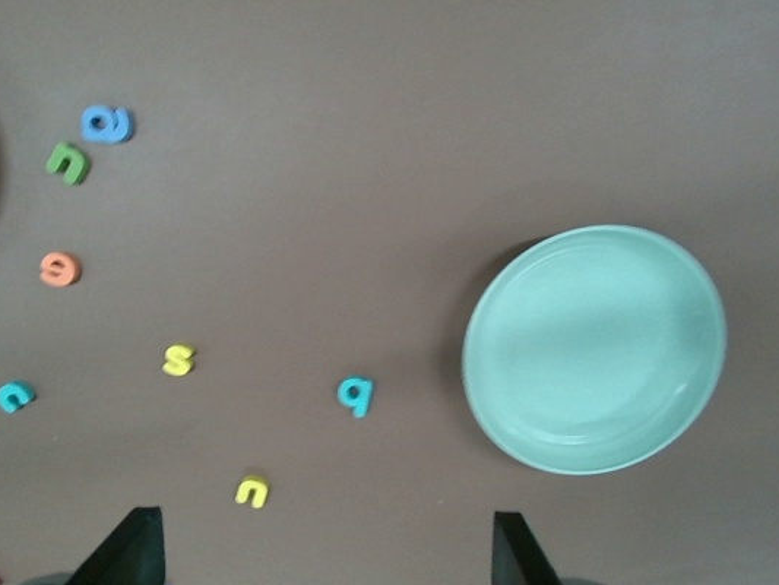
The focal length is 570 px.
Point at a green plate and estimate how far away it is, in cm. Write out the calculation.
Location: (595, 341)
Edges: (464, 349), (724, 349)
Size in the image = 724 - 464 = 260 px
Actual size ≈ 19.8 cm
Distance from the camera = focal length · actual size / size in the image = 570 · 19.8 / 260 = 43.4 cm
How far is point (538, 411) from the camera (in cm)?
45.9
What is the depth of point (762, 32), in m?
0.392
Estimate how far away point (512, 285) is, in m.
0.430
